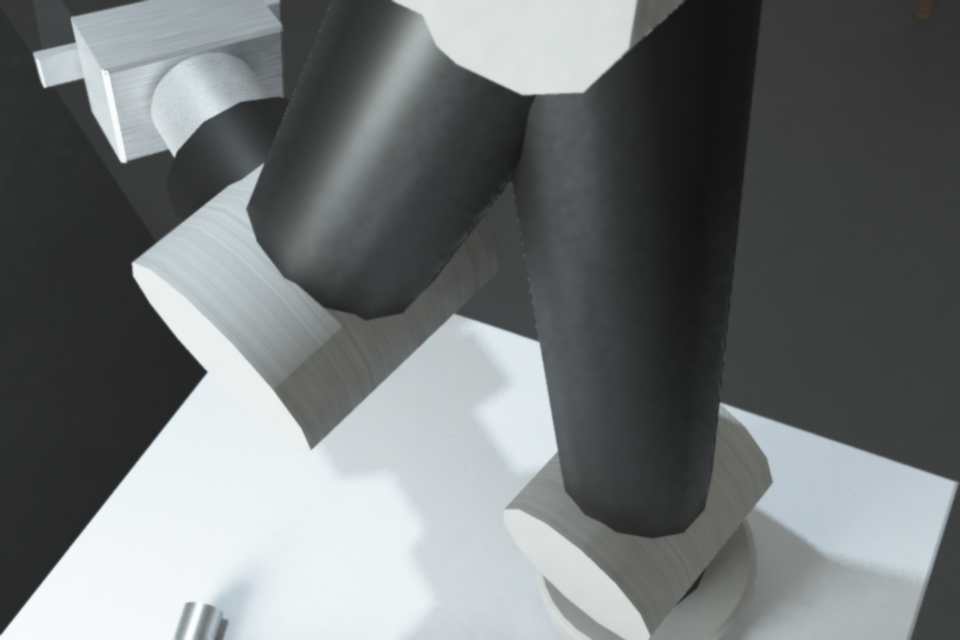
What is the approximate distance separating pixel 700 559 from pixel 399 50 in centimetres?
34.8

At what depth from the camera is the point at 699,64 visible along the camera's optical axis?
0.838ft

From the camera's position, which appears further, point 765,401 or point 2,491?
point 765,401

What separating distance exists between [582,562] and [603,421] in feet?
0.415

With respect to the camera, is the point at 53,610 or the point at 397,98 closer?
the point at 397,98

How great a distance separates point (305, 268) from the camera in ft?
1.145

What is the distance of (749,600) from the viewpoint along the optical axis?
22.83 inches

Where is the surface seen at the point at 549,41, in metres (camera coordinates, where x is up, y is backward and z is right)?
(0.062, -0.221, 0.016)

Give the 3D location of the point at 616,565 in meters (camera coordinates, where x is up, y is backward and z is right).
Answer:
(-0.121, -0.487, 0.067)

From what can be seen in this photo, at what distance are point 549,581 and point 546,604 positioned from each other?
14mm

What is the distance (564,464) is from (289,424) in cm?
15.2

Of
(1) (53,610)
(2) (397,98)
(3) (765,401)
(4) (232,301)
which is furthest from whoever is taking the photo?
(3) (765,401)

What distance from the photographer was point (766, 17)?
222.0 centimetres

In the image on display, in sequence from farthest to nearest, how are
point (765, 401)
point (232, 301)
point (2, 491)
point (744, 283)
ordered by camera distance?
1. point (744, 283)
2. point (765, 401)
3. point (2, 491)
4. point (232, 301)

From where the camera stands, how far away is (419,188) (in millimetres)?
302

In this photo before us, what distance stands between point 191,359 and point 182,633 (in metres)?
0.520

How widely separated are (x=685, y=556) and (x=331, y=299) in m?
0.251

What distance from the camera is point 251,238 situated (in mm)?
362

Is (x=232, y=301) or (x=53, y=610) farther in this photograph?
(x=53, y=610)

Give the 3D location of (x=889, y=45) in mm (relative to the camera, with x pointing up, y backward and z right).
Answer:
(582, -2091, 869)

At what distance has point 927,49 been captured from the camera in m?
2.063

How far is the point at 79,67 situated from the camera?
47.8 centimetres

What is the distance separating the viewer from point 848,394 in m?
1.610
